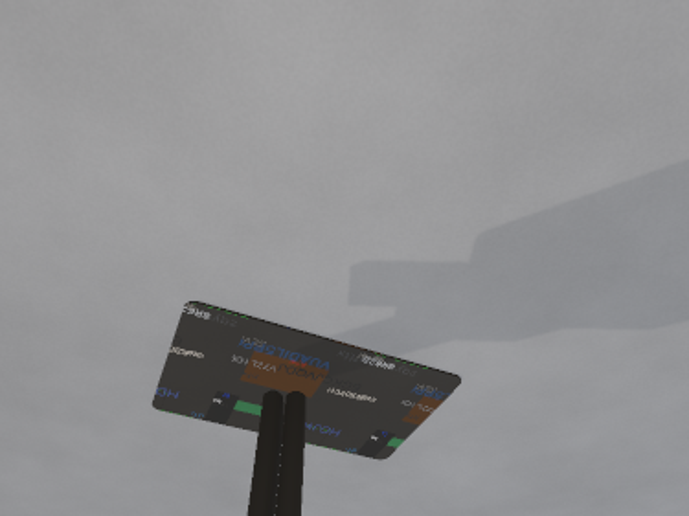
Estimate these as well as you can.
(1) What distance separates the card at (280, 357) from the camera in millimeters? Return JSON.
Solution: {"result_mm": 138}
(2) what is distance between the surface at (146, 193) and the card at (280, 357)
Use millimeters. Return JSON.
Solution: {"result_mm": 61}
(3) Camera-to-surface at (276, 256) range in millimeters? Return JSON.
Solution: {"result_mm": 115}
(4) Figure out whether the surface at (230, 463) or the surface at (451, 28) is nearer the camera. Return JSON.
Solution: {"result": "surface at (451, 28)"}
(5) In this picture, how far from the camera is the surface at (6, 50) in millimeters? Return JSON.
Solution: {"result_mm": 82}
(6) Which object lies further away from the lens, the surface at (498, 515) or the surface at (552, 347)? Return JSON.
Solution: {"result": "surface at (498, 515)"}
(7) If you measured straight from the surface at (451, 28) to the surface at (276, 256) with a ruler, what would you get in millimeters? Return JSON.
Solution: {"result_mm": 63}
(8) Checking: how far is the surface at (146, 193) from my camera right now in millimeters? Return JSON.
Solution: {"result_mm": 102}
